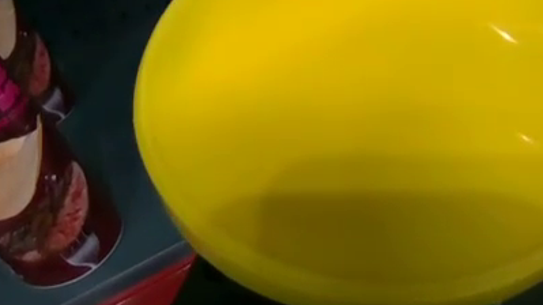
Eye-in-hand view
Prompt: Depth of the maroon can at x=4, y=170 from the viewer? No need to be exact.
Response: 0.21 m.

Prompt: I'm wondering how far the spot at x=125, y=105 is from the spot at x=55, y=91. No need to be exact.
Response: 0.05 m.

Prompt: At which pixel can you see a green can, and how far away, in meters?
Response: No green can in this image.

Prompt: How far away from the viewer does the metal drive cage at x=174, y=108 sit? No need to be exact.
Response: Not in view.

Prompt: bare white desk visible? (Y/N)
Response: N.

